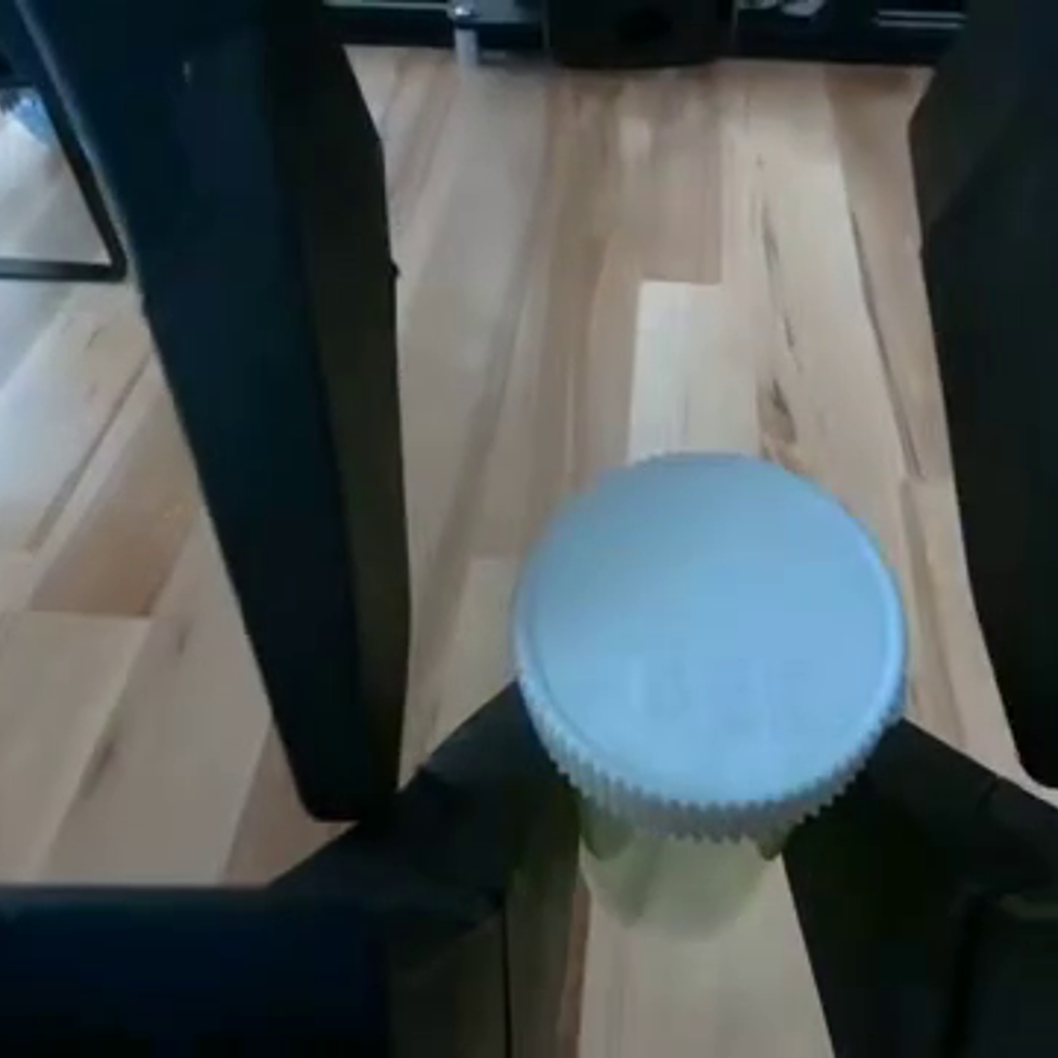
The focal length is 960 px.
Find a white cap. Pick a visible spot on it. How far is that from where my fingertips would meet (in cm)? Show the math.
Where the fingertips would meet: pixel (691, 704), depth ≈ 11.0 cm
White cap: pixel (709, 645), depth ≈ 6.7 cm
Forward = object depth - fingertip depth = 6.7 - 11.0 = -4.3 cm
Right of the fingertips ≈ -0.3 cm
Down from the fingertips ≈ -1.2 cm
Distance = √(forward² + right² + down²) = √((-4.3)² + (-0.3)² + (-1.2)²) = 4.5 cm
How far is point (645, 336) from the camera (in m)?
0.361
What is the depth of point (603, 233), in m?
0.406
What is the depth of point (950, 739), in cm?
25.4
